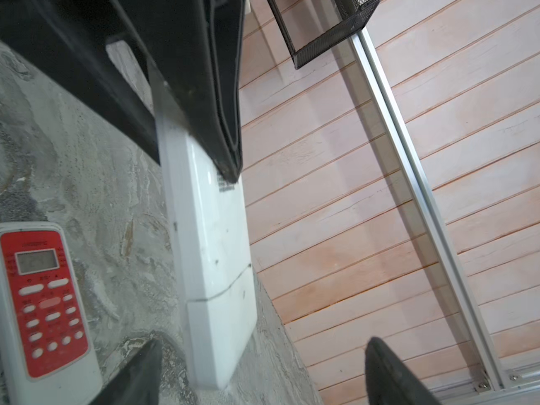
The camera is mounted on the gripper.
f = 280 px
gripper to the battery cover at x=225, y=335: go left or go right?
left
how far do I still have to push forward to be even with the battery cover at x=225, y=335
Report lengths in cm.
1.3
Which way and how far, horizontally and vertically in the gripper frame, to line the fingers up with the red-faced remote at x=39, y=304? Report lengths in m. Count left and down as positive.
0.154, 0.064
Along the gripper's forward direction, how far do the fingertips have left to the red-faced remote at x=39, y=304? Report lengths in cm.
8.2
